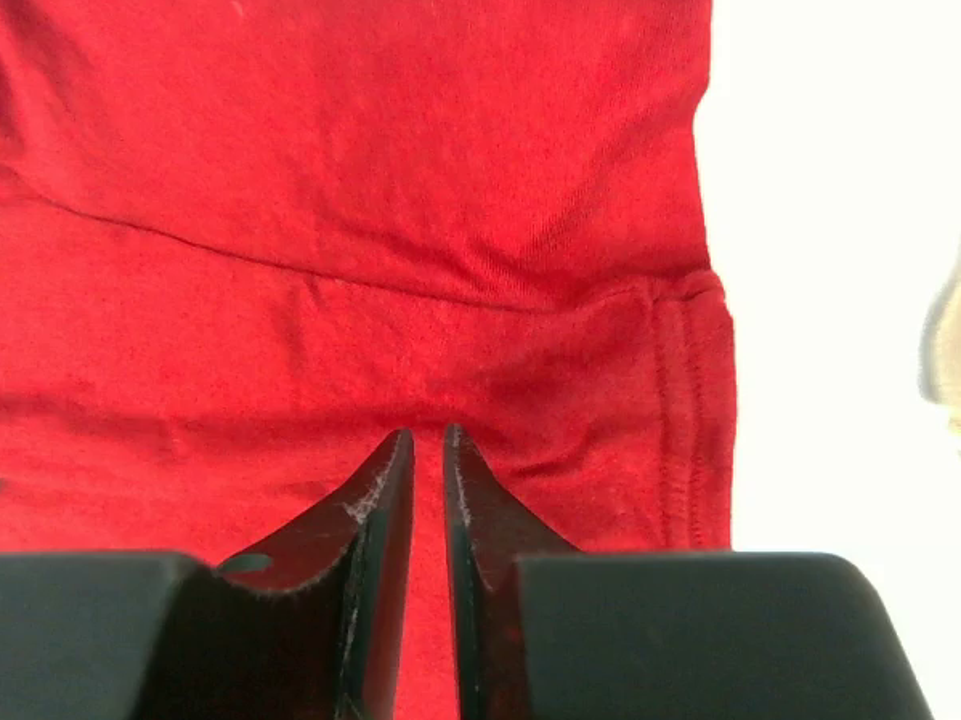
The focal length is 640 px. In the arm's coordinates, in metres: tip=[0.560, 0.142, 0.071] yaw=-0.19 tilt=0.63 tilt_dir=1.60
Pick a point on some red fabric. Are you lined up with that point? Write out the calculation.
Red fabric: at (271, 217)
Spot straight below the gripper: (454, 386)
Offset right in the image: about -0.052 m
Offset up in the image: about 0.050 m
Image right, in the arm's axes = (cos(yaw), sin(yaw)) = (cos(-0.19), sin(-0.19)) = (0.982, -0.189)
Image up, in the arm's axes = (-sin(yaw), cos(yaw)) = (0.189, 0.982)
Move = offset right * image right + offset up * image up = -0.052 * (0.982, -0.189) + 0.050 * (0.189, 0.982) = (-0.042, 0.059) m
Goal = tip + move = (0.560, 0.142) + (-0.042, 0.059) = (0.518, 0.201) m
Distance to move = sqrt((-0.042)^2 + 0.059^2) = 0.072 m
Lined up (within 0.02 m)? 0.072 >= 0.02, so no
